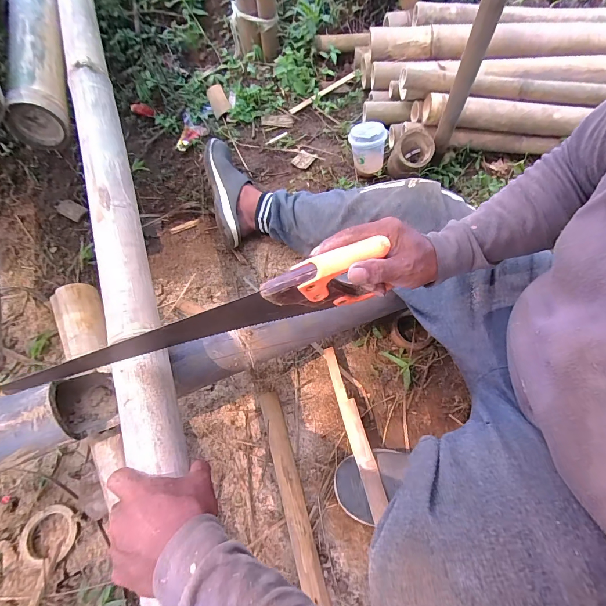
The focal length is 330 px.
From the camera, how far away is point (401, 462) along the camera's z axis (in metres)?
0.509

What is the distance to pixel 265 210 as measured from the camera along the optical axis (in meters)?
0.714

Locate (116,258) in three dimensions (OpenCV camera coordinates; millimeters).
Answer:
(-252, -61, 470)

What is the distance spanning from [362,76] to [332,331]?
2.499ft

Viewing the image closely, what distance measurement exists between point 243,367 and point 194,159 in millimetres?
635

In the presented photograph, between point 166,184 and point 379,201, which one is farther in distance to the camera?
point 166,184

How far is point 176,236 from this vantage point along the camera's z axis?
31.41 inches

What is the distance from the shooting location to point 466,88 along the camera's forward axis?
0.616m

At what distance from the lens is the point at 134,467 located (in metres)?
0.370

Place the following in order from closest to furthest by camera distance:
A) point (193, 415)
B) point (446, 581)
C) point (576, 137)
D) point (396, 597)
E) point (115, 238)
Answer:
point (446, 581) → point (396, 597) → point (576, 137) → point (115, 238) → point (193, 415)

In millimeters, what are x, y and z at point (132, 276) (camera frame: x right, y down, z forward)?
(-229, -36, 464)

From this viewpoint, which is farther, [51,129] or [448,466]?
[51,129]

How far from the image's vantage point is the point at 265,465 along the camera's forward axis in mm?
576

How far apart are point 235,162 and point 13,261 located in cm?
56.7

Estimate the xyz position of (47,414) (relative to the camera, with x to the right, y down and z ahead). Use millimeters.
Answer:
(-327, 145, 449)

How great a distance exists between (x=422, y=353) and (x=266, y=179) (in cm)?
57.8

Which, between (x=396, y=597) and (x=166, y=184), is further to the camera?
(x=166, y=184)

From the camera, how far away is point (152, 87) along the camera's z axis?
37.83 inches

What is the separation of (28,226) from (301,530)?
91.9 cm

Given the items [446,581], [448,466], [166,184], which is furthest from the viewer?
[166,184]

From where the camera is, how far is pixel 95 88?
1.975ft

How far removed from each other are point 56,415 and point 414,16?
1.148 metres

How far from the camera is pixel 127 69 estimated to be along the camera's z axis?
1.003 m
